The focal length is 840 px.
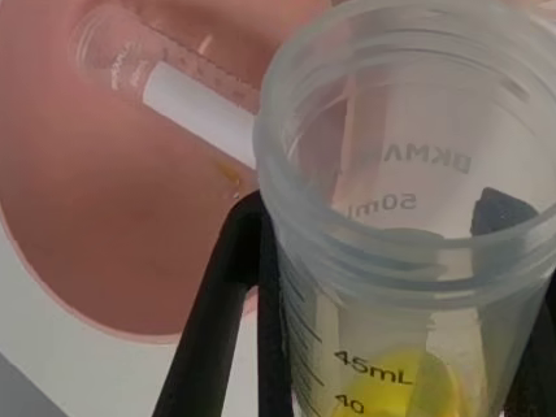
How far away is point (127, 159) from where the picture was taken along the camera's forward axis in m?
0.333

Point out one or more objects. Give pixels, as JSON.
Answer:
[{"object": "emptied clear tube", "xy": [168, 77]}]

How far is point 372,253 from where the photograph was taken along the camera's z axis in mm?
85

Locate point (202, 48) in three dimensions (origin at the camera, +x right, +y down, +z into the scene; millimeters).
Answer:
(-28, -60, 324)

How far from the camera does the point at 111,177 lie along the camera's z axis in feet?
1.081

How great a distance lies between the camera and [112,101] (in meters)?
0.330

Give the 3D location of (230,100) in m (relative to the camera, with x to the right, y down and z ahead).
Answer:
(-0.016, -0.037, 0.294)

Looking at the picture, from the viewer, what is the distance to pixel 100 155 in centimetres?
32.9

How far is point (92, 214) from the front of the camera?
32.0 centimetres

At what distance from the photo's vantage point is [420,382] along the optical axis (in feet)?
0.322

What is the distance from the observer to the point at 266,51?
0.317 m
